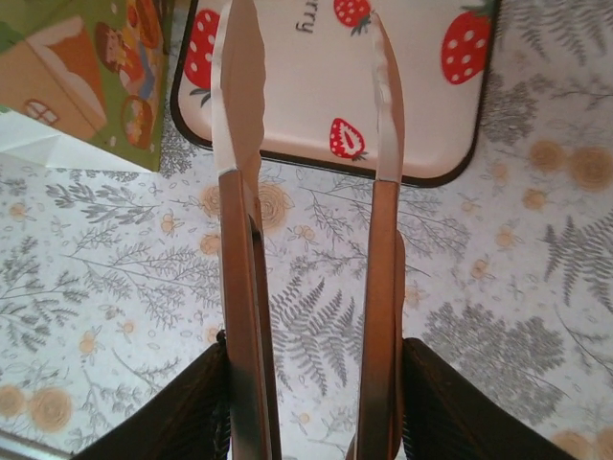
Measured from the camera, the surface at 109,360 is 33.3 cm away.
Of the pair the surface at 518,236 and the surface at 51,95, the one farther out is the surface at 518,236.
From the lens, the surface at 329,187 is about 33.2 cm away.
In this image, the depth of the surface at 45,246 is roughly 34.1 cm.
